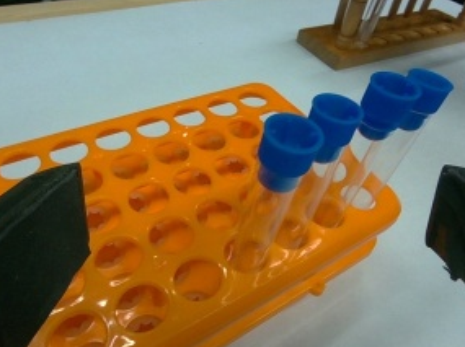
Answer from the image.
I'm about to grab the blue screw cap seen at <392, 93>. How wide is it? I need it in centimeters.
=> about 1.5 centimeters
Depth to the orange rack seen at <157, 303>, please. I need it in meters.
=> about 0.129 meters
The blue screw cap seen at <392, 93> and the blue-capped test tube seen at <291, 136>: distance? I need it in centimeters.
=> about 4.6 centimeters
